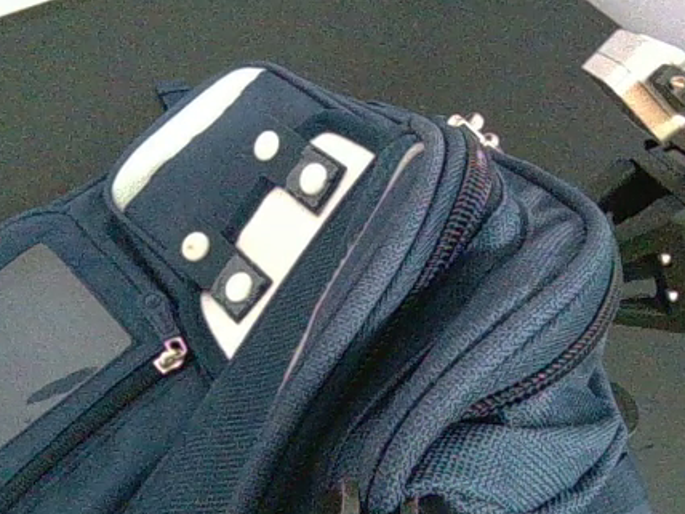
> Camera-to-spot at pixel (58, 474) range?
That's 312 millimeters.
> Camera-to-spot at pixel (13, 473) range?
That's 307 millimeters.
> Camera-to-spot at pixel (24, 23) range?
That's 545 millimeters.
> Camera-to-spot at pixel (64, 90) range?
That's 510 millimeters.
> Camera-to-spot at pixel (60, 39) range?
That's 541 millimeters.
